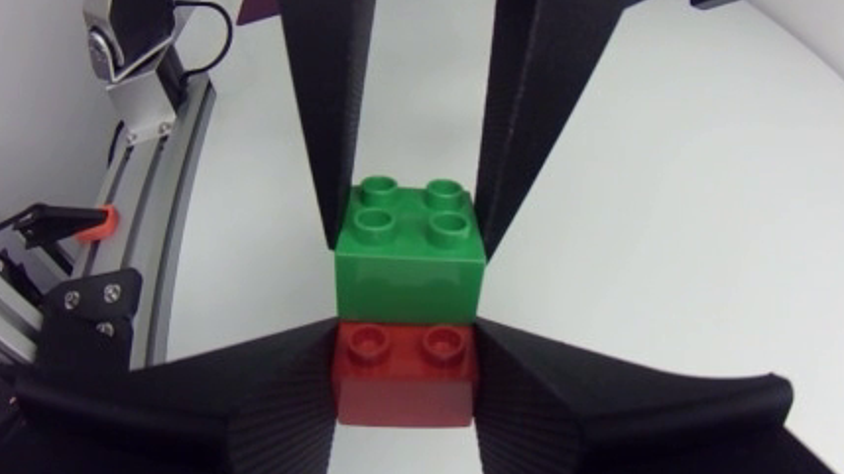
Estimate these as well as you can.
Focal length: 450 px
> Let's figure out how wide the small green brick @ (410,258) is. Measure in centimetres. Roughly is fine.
Just about 3 centimetres.
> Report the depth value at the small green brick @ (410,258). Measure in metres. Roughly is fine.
I'd estimate 0.10 metres.
